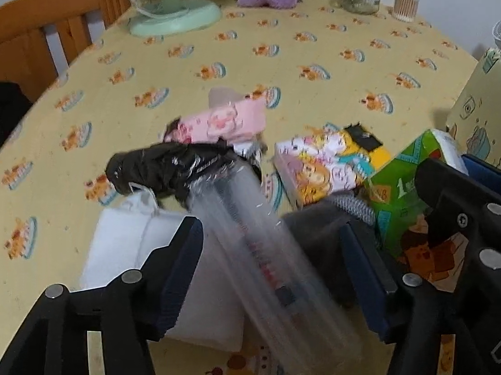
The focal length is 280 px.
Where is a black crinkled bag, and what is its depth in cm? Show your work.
Location: (171, 168)
Opposite edges: (181, 142), (184, 206)
Size in pixels = sqrt((184 - 181)^2 + (206 - 142)^2) = 64 px
Actual size ≈ 3.7 cm
Depth = focal length * actual size / size in pixels = 280 * 3.7 / 64 = 16.2 cm
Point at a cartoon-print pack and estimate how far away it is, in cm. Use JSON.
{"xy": [321, 168], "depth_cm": 17.0}
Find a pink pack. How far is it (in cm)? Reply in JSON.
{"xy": [221, 122], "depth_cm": 20.1}
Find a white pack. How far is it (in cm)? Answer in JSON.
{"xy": [130, 242], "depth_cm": 12.8}
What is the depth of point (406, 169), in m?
0.118
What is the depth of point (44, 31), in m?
0.546
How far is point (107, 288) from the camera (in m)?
0.064
